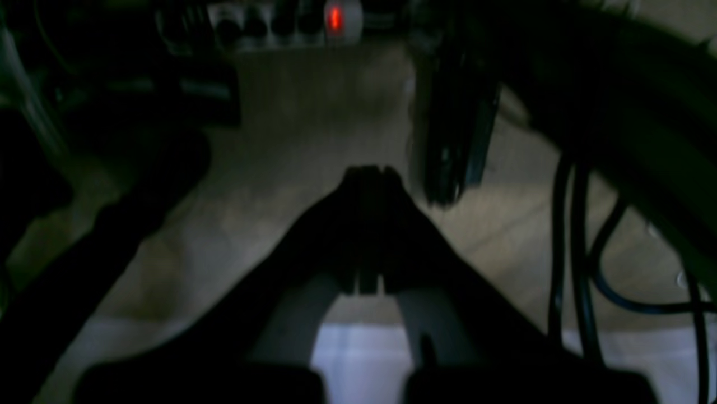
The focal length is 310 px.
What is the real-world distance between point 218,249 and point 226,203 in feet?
0.57

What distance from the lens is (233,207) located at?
0.73 m

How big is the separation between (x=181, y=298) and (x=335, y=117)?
0.83m

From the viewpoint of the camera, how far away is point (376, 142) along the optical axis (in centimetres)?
59.3

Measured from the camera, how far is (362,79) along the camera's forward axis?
0.53m

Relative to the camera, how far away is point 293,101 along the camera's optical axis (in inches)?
21.90

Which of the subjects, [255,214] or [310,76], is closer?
[310,76]

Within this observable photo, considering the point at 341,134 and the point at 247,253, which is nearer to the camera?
the point at 341,134

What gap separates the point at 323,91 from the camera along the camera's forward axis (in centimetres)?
54.2

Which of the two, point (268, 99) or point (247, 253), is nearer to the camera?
point (268, 99)

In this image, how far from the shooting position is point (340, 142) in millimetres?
600

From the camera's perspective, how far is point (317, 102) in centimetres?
55.4

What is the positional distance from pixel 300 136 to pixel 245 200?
0.22 meters

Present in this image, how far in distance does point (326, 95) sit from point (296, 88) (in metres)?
0.06

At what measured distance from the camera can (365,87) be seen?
533 millimetres

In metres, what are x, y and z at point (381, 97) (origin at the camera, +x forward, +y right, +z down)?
(0.540, 0.029, -0.190)

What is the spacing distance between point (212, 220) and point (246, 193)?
145 mm

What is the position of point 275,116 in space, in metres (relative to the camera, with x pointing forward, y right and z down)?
(0.577, -0.168, -0.167)

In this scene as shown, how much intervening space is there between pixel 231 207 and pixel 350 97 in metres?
0.40

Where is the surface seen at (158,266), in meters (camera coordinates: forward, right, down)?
(0.889, -0.605, 0.179)

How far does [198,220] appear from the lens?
30.06 inches
